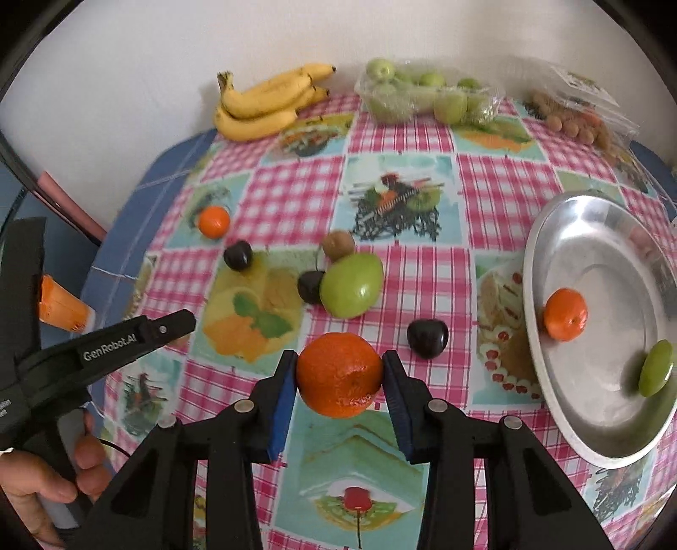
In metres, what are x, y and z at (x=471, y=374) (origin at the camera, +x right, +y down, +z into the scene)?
(0.094, 0.059, 0.158)

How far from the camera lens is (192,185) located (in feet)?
1.181

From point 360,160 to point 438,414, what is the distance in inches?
10.71

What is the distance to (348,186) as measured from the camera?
0.841 feet

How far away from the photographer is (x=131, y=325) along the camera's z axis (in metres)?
0.098

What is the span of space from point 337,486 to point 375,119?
401 mm

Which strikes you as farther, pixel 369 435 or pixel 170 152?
pixel 170 152

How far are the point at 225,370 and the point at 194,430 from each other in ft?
0.506

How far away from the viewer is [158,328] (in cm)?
14.4

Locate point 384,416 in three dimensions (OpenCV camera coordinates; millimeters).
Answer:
(33, 87, 163)

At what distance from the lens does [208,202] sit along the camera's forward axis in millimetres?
320

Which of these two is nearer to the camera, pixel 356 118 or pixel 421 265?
pixel 421 265

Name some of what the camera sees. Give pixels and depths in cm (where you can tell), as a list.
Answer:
- checkered worktop [288,191]: 27.9 cm
- green fruit [656,368]
- metal plate [609,237]
- big green mango [351,286]: 17.4 cm

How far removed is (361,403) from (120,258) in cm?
50.0

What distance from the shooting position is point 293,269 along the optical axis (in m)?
0.233

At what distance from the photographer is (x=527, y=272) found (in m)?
0.141

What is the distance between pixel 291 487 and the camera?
0.503 ft

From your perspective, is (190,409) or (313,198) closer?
(190,409)
